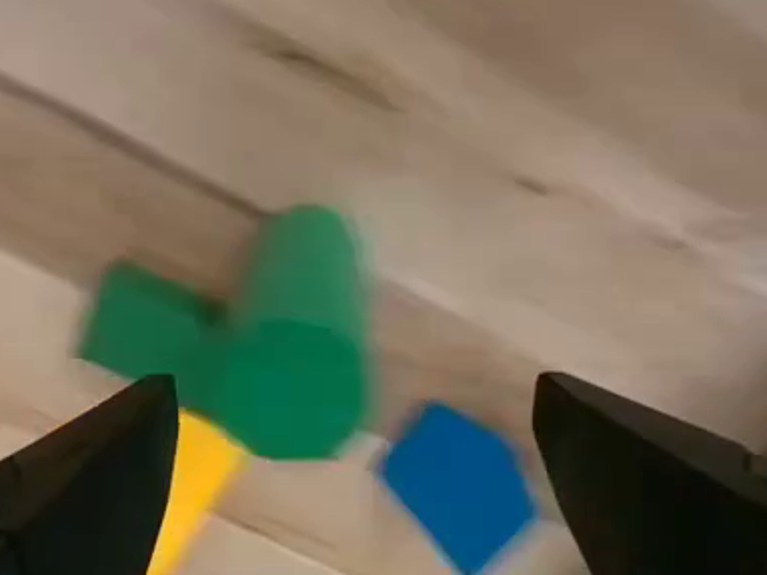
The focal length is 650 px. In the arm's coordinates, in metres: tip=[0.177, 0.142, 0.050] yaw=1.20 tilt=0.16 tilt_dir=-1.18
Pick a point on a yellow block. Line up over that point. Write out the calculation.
Yellow block: pixel (207, 453)
Where the gripper would land: (367, 393)
Offset right in the picture ≈ -0.043 m
Offset up in the picture ≈ -0.056 m
Picture right, in the arm's axes = (cos(yaw), sin(yaw)) = (cos(1.20), sin(1.20)) = (0.362, 0.932)
Picture up, in the arm's axes = (-sin(yaw), cos(yaw)) = (-0.932, 0.362)
Move = offset right · picture right + offset up · picture up = -0.043 · (0.362, 0.932) + (-0.056) · (-0.932, 0.362) = (0.037, -0.060) m
New position = tip + move = (0.177, 0.142) + (0.037, -0.060) = (0.214, 0.082) m
Distance to move = √(0.037² + (-0.060)²) = 0.070 m
Lined up to begin with (within 0.02 m)? 0.070 ≥ 0.02, so no
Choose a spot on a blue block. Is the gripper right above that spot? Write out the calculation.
Blue block: pixel (447, 469)
Where the gripper would land: (367, 393)
Offset right in the picture ≈ 0.023 m
Offset up in the picture ≈ -0.059 m
Picture right, in the arm's axes = (cos(yaw), sin(yaw)) = (cos(1.20), sin(1.20)) = (0.362, 0.932)
Picture up, in the arm's axes = (-sin(yaw), cos(yaw)) = (-0.932, 0.362)
Move = offset right · picture right + offset up · picture up = 0.023 · (0.362, 0.932) + (-0.059) · (-0.932, 0.362) = (0.063, 0.000) m
New position = tip + move = (0.177, 0.142) + (0.063, 0.000) = (0.240, 0.142) m
Distance to move = √(0.063² + 0.000²) = 0.063 m
Lined up (within 0.02 m)? 0.063 ≥ 0.02, so no
